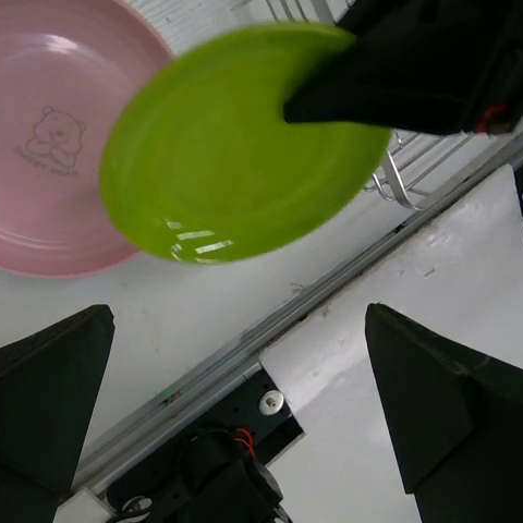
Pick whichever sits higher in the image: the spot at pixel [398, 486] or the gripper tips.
the gripper tips
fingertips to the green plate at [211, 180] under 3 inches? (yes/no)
no
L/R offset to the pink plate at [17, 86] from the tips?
left by 6.1 inches
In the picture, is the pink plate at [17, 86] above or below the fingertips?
above
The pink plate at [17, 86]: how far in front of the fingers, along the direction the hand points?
7.8 inches
